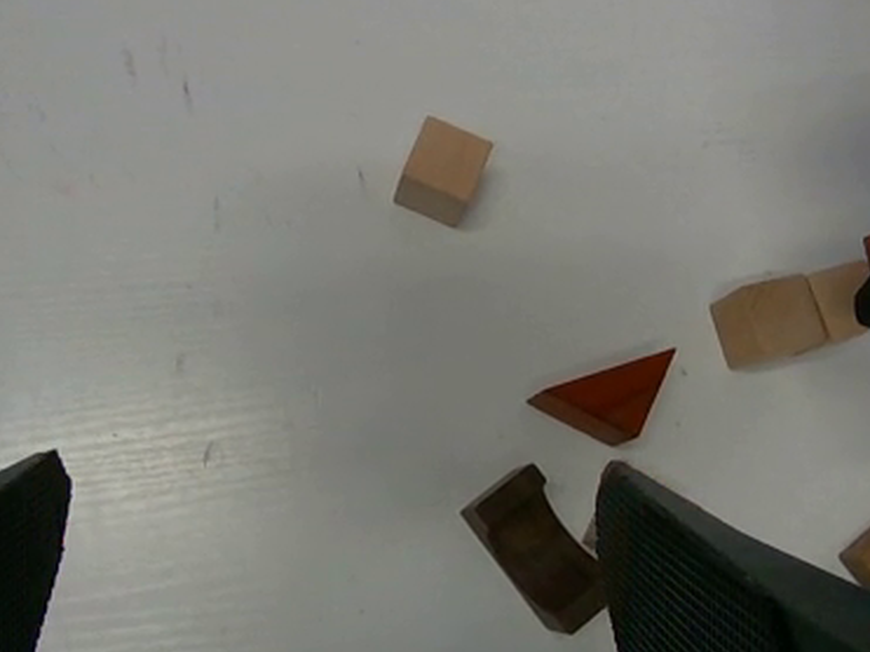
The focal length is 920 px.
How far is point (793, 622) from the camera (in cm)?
8.1
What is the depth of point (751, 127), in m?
0.429
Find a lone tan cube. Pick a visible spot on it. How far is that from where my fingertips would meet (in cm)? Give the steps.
Where the fingertips would meet: pixel (326, 471), depth ≈ 14.9 cm
Lone tan cube: pixel (444, 172), depth ≈ 37.5 cm
Ahead = object depth − fingertip depth = 37.5 − 14.9 = 22.6 cm
Right of the fingertips ≈ 3.9 cm
Down from the fingertips ≈ -9.5 cm
Straight-line distance = √(ahead² + right² + down²) = √(22.6² + 3.9² + (-9.5)²) = 24.8 cm
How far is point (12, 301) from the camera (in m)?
0.377
